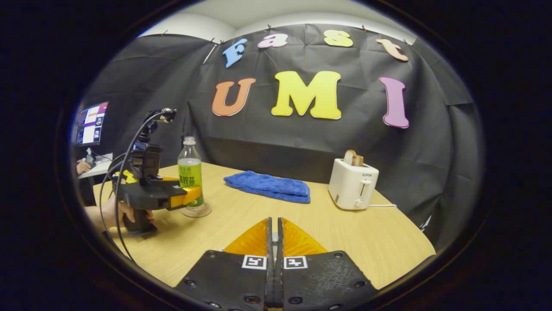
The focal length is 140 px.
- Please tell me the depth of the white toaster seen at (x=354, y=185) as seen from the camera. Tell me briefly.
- The camera is separated from the white toaster seen at (x=354, y=185) by 373 millimeters.
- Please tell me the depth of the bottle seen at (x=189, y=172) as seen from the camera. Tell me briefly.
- The camera is separated from the bottle seen at (x=189, y=172) by 276 millimeters.
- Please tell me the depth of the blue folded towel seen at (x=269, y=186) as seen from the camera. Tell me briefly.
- The camera is separated from the blue folded towel seen at (x=269, y=186) by 515 millimeters.
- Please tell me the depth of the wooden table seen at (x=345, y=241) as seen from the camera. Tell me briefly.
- The camera is separated from the wooden table seen at (x=345, y=241) by 239 millimeters.
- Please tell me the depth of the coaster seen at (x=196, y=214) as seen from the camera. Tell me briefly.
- The camera is separated from the coaster seen at (x=196, y=214) by 292 millimeters.
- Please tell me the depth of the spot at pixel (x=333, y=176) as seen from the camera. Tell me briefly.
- The camera is separated from the spot at pixel (x=333, y=176) by 546 millimeters.
